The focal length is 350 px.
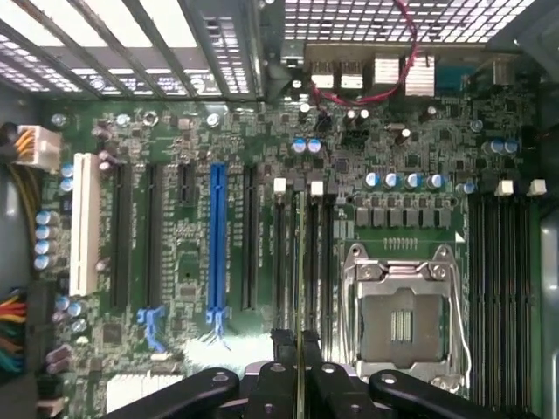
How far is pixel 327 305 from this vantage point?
215 millimetres

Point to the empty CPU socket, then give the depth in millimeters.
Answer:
[406,324], 214 millimeters

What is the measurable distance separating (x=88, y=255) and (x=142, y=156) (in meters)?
0.069

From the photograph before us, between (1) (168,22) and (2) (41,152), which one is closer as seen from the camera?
(1) (168,22)

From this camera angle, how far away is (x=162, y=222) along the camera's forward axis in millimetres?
218

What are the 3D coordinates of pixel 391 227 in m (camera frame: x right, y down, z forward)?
(0.072, 0.009, 0.218)

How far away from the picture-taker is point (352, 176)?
0.220m

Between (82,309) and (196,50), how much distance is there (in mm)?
169

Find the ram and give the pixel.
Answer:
[299,289]

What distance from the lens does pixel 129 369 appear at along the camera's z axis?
21.5cm

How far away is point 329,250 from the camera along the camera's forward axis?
21.6cm

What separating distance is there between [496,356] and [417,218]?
0.100 m

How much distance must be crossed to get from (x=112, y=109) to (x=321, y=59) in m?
0.137

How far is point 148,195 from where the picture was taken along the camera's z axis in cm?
21.6

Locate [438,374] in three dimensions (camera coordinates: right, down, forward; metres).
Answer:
(0.099, 0.100, 0.212)

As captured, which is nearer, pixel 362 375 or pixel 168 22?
pixel 168 22

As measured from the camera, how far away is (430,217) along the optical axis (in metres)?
0.214

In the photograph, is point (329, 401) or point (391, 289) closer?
point (329, 401)

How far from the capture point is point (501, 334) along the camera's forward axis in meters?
0.217
